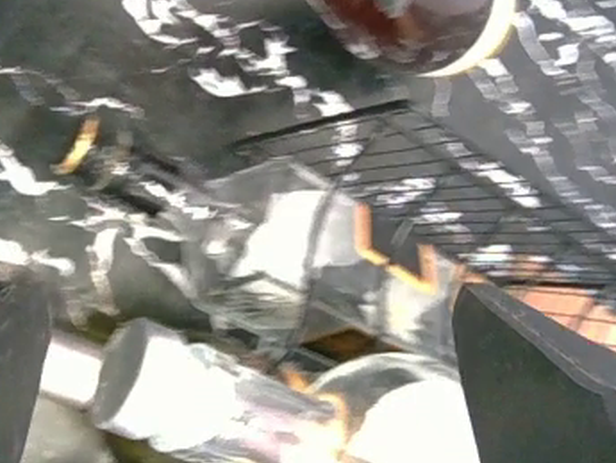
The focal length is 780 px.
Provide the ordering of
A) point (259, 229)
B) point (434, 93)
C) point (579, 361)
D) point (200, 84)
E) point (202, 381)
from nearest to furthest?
point (579, 361) → point (202, 381) → point (259, 229) → point (200, 84) → point (434, 93)

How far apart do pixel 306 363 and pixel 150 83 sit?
0.16m

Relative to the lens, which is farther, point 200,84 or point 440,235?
point 440,235

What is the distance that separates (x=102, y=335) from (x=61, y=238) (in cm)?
5.2

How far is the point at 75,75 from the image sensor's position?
0.37m

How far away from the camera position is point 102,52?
0.38 metres

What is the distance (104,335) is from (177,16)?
16.8cm

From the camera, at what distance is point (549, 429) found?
4.17 inches

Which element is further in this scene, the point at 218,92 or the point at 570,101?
the point at 570,101

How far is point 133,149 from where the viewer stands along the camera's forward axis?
1.058ft

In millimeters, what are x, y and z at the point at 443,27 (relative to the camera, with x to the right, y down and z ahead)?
(58, -89, 337)

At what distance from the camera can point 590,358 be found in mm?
103

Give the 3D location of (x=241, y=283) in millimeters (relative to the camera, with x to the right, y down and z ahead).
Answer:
(-30, 23, 347)

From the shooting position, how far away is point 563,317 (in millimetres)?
541

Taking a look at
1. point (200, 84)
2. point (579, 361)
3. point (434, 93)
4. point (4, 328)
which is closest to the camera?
point (579, 361)

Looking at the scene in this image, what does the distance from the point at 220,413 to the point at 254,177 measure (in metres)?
0.14

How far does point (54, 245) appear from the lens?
368mm

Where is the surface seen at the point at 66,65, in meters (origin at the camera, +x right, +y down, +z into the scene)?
(-0.118, -0.081, 0.369)

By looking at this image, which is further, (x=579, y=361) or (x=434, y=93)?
(x=434, y=93)

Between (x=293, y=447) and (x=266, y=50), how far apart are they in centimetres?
24.6

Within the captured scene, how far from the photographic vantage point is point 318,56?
0.45 meters

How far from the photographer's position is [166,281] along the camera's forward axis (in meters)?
0.40

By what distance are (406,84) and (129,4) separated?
18.0 centimetres
